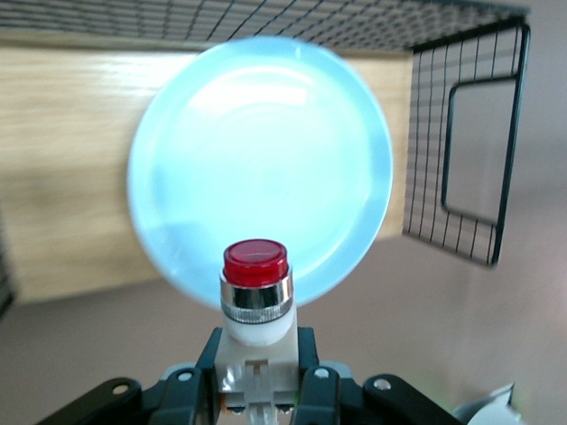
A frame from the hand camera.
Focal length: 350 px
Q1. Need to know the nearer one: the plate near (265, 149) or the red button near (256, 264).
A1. the red button

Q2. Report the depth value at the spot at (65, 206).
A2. about 215 millimeters

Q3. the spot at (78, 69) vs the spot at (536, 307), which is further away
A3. the spot at (536, 307)

